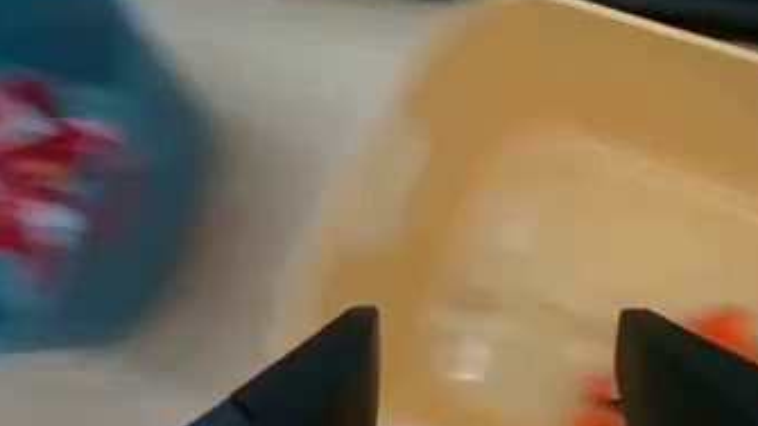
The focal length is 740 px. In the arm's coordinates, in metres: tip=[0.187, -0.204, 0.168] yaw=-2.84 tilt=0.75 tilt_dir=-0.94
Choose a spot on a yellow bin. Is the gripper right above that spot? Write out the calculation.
Yellow bin: pixel (614, 166)
Where the gripper would land: (598, 408)
Error right in the picture ≈ 0.012 m
Error up in the picture ≈ 0.089 m
Picture right, in the arm's axes = (cos(yaw), sin(yaw)) = (cos(-2.84), sin(-2.84)) = (-0.955, -0.297)
Picture up, in the arm's axes = (-sin(yaw), cos(yaw)) = (0.297, -0.955)
Move = error right × picture right + error up × picture up = 0.012 × (-0.955, -0.297) + 0.089 × (0.297, -0.955) = (0.015, -0.089) m
Target = tip + move = (0.187, -0.204) + (0.015, -0.089) = (0.202, -0.293) m
Distance to move = √(0.015² + (-0.089)²) = 0.090 m
Lined up (within 0.02 m)? 0.090 ≥ 0.02, so no
